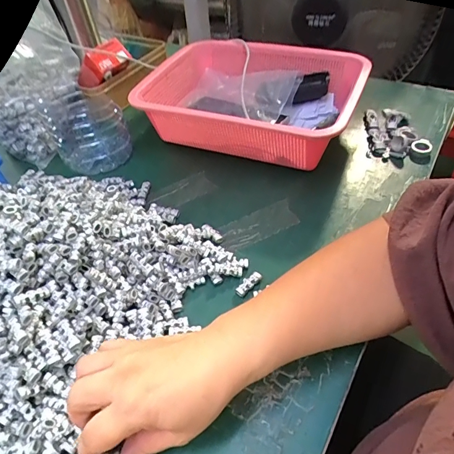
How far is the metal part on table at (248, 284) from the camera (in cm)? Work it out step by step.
Edge pixels: (236, 294), (259, 273)
Actual span ≈ 3.2 cm
Apparent span = √((259 - 236)² + (294 - 273)²) = 31 px
Focal length ≈ 370 px
Depth = focal length · actual span / apparent span = 370 · 3.2 / 31 = 38.2 cm
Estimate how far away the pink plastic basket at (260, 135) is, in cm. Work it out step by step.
Edge pixels: (146, 75), (351, 116)
Actual span ≈ 31.3 cm
Apparent span = √((351 - 146)² + (116 - 75)²) = 209 px
Depth = focal length · actual span / apparent span = 370 · 31.3 / 209 = 55.4 cm
